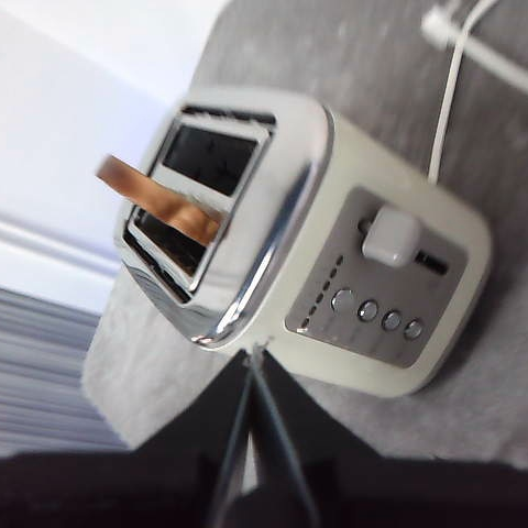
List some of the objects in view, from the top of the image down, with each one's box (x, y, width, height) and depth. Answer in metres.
1. white power cable: [428, 0, 70, 184], 0.430 m
2. white toaster: [114, 87, 377, 310], 0.253 m

